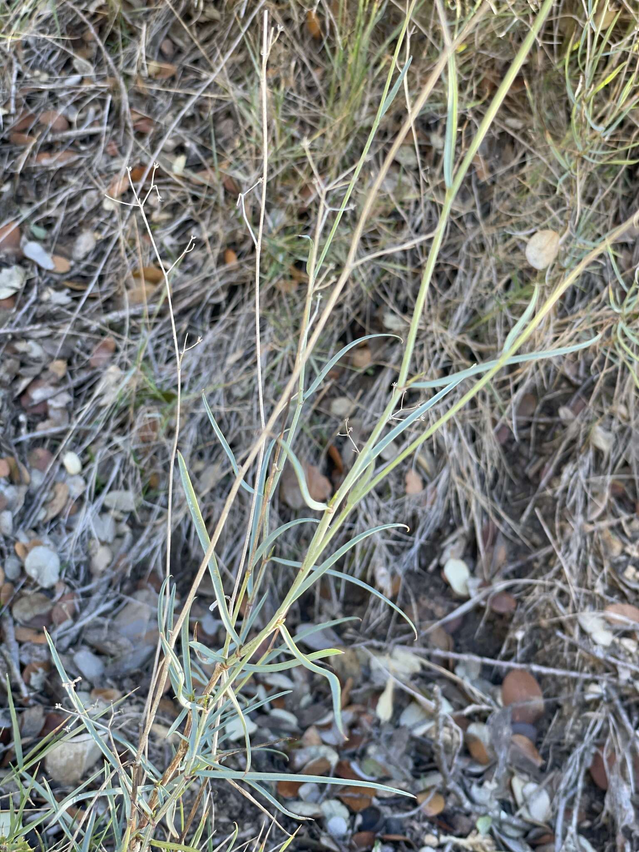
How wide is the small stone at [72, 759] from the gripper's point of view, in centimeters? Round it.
2 cm

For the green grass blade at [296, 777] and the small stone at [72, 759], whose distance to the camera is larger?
the small stone

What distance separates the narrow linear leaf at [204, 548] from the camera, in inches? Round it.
16 in

